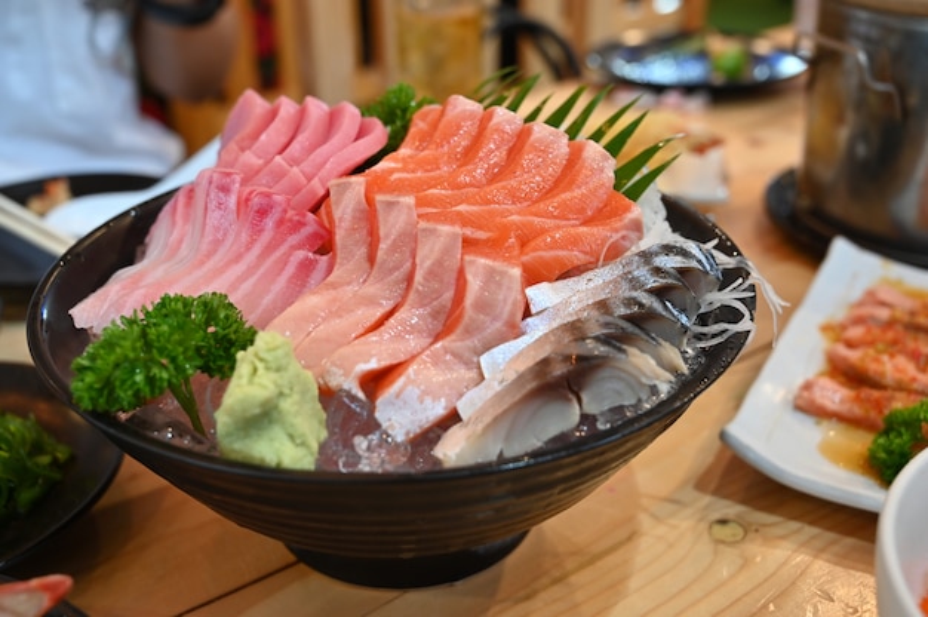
longest extent of the black plate in background at 688,67: 6.5 inches
length estimate for the sashimi platter at 396,318: 9.4 inches
